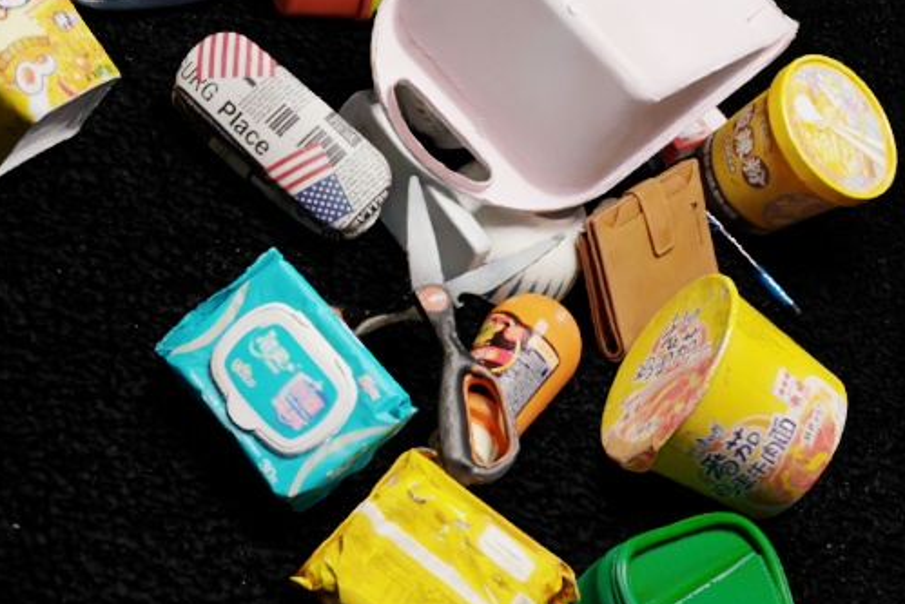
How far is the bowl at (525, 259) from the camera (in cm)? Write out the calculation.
Opposite edges: (448, 289), (584, 214)
Actual size: about 10.7 cm
Size in the image = sqrt((584 - 448)^2 + (289 - 214)^2) = 155 px
Focal length: about 1660 px
Depth = focal length * actual size / size in the image = 1660 * 10.7 / 155 = 114.6 cm
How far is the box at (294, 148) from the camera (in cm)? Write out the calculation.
Opposite edges: (185, 55), (377, 220)
Actual size: about 16.5 cm
Size in the image = sqrt((377 - 185)^2 + (220 - 55)^2) = 253 px
Depth = focal length * actual size / size in the image = 1660 * 16.5 / 253 = 108.3 cm
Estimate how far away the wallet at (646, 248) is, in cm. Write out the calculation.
Opposite edges: (696, 160), (612, 361)
Actual size: about 15.3 cm
Size in the image = sqrt((696 - 612)^2 + (361 - 160)^2) = 218 px
Depth = focal length * actual size / size in the image = 1660 * 15.3 / 218 = 116.5 cm
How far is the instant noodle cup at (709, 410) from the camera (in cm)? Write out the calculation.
Opposite edges: (638, 335), (807, 492)
Actual size: about 15.0 cm
Size in the image = sqrt((807 - 638)^2 + (492 - 335)^2) = 231 px
Depth = focal length * actual size / size in the image = 1660 * 15.0 / 231 = 107.8 cm
